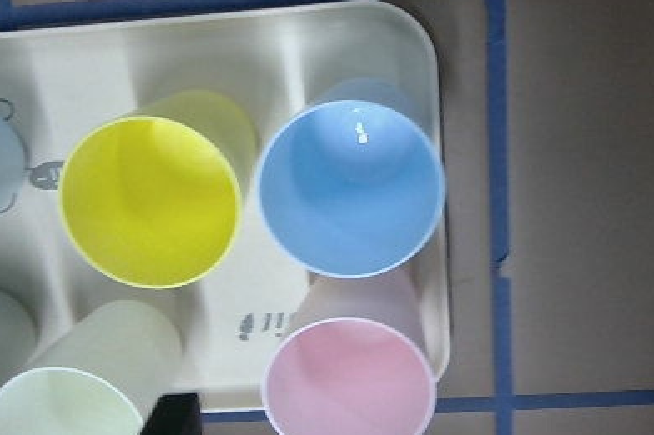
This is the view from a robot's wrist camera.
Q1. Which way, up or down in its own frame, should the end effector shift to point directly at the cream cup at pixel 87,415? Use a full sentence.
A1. In the gripper's frame, the vertical direction toward the cream cup at pixel 87,415 is down.

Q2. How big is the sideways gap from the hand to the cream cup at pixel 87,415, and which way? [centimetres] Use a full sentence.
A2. Compared with the fingertips, the cream cup at pixel 87,415 sits off to the side by 15 cm left.

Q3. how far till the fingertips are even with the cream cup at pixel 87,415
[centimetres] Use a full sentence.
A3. For the fingertips to be even with the cream cup at pixel 87,415, the arm must advance 20 cm.

